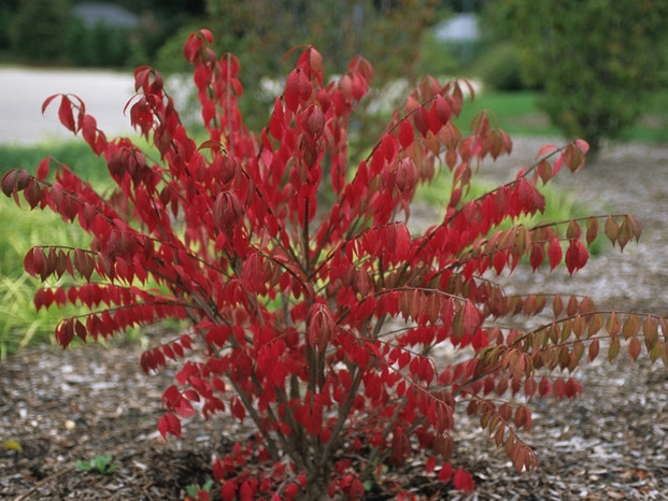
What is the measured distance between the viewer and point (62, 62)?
37.2 meters

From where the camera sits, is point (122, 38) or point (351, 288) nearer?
point (351, 288)

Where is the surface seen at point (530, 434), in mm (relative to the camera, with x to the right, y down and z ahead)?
(858, 804, 2915)

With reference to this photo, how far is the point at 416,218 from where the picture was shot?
21.6 ft

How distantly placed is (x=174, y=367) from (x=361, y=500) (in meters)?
1.49

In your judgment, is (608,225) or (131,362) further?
(131,362)

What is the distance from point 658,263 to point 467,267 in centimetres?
358

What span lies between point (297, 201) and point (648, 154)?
31.2 feet

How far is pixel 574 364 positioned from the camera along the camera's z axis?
2037 millimetres

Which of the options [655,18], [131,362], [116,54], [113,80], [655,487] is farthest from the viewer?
[116,54]

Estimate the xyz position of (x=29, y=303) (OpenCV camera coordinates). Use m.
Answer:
(-1.83, 0.32, 4.06)

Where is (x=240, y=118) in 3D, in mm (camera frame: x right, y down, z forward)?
(-341, -481, 2453)

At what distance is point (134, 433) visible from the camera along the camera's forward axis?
299 centimetres

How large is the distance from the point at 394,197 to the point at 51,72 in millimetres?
34408

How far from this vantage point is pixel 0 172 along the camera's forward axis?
710cm

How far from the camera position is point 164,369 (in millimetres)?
3645

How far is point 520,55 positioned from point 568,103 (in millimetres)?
953

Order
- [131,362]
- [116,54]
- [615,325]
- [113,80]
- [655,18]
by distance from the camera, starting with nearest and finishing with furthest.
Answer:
1. [615,325]
2. [131,362]
3. [655,18]
4. [113,80]
5. [116,54]

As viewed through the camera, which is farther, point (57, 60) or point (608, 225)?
point (57, 60)

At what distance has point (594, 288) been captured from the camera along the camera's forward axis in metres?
4.68

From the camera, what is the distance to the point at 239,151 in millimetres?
2377

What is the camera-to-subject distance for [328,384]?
2.25 meters

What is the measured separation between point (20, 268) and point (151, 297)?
275 centimetres
